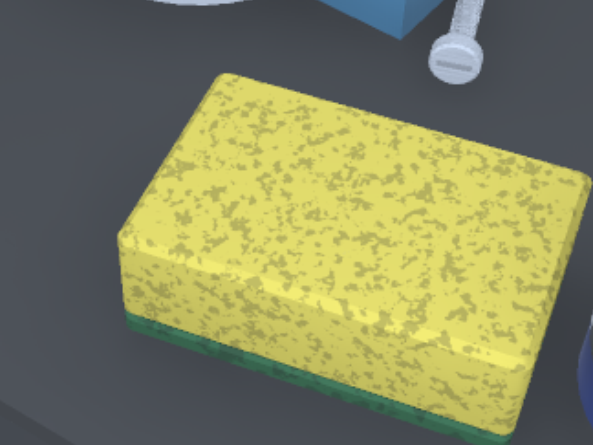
Operator: How much farther into the scene does the bolt at 460,48 lie than the sponge at 354,257?
Robot: Approximately 81 millimeters.
Operator: What's the camera depth reading for the point at 249,213?
Robot: Approximately 307 millimeters.
Operator: How far does the camera sit from the point at 528,438?
Robot: Approximately 309 millimeters.
Operator: which is nearer, the point at 440,66 or the point at 176,151
Robot: The point at 176,151.
Operator: How far into the scene is the point at 149,132, counting from the camera?
Robot: Approximately 373 millimeters.
Operator: In this picture, how far from the camera is the point at 396,345?
Robot: Approximately 290 millimeters.
